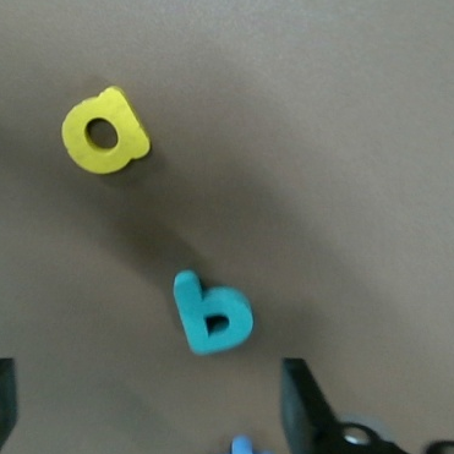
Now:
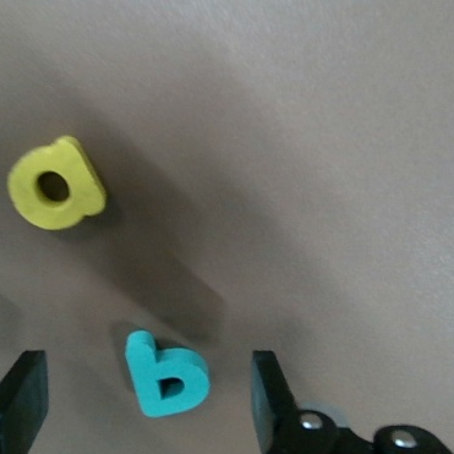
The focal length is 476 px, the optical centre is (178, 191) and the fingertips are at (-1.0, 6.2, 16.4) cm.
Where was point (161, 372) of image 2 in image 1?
[207, 309]
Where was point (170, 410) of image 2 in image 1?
[216, 347]
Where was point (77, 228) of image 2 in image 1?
[124, 172]
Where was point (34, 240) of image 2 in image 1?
[86, 185]
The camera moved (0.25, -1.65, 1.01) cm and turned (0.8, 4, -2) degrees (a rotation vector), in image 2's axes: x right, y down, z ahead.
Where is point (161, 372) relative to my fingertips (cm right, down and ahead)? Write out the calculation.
In image 1: (207, 309)
Lens distortion: small
Without the rotation = (207, 309) rotated by (-0.8, -4, 2) degrees = (170, 316)
Disparity in y = 316 - 372 = -56 px
Pixels from centre = 316 - 191 = 125 px
Depth = (focal length * move down - pixels from centre * move ahead) / disparity = (476 * (-1.65) - 125 * 1.01) / (-56) = (-785.4 - 126.25) / (-56) = -911.65 / (-56) = 16.3 cm
Right of the camera = (x - centre x) * depth / focal length = (161 - 178) * 16.3 / 476 = -0.6 cm
Down from the camera = (y - centre y) * depth / focal length = (372 - 191) * 16.3 / 476 = 6.2 cm
From the fingertips = (right, down, depth) - fingertips = (-0.6, 6.2, 16.3) - (-1.0, 6.2, 16.4) = (0.4, 0.0, -0.1) cm
Between the fingers? yes
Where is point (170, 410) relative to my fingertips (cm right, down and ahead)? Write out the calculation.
In image 1: (216, 347)
Lens distortion: small
Without the rotation = (216, 347) rotated by (-0.8, -4, 2) degrees = (177, 355)
Disparity in y = 355 - 410 = -55 px
Pixels from centre = 355 - 191 = 164 px
Depth = (focal length * move down - pixels from centre * move ahead) / disparity = (476 * (-1.65) - 164 * 1.01) / (-55) = (-785.4 - 165.64) / (-55) = -951.04 / (-55) = 17.3 cm
Right of the camera = (x - centre x) * depth / focal length = (170 - 178) * 17.3 / 476 = -0.3 cm
Down from the camera = (y - centre y) * depth / focal length = (410 - 191) * 17.3 / 476 = 8.0 cm
From the fingertips = (right, down, depth) - fingertips = (-0.3, 8.0, 17.3) - (-1.0, 6.2, 16.4) = (0.7, 1.8, 0.9) cm
Between the fingers? no
